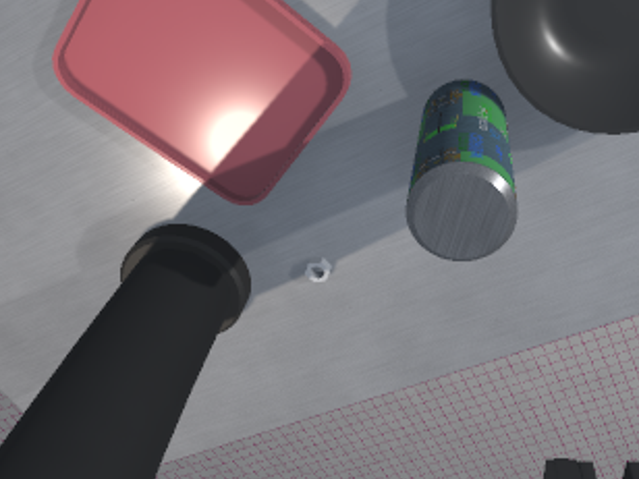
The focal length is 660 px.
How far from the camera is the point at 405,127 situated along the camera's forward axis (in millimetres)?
428

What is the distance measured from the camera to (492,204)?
0.297 metres

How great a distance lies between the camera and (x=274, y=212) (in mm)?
480

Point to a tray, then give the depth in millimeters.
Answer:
(198, 59), 432 millimeters

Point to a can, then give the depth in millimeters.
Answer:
[463,175], 293 millimeters

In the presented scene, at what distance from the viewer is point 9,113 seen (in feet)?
1.580

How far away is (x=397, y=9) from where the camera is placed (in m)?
0.393

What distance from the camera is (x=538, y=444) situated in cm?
162.8

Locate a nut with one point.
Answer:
(318, 274)

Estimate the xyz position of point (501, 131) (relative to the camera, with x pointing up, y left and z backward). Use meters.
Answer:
(0.058, -0.098, -0.347)

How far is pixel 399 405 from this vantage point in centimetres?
164.4

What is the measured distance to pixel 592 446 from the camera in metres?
1.599
